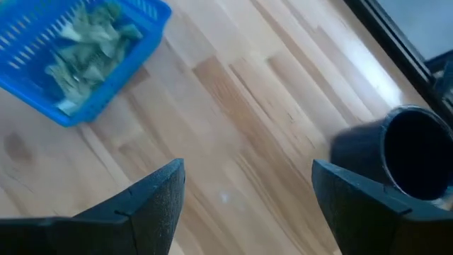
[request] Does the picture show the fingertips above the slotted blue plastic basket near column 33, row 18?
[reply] No.
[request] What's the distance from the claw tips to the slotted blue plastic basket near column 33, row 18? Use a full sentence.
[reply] The slotted blue plastic basket near column 33, row 18 is located 265mm from the end effector's fingertips.
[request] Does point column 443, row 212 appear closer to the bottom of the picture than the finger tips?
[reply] Yes.
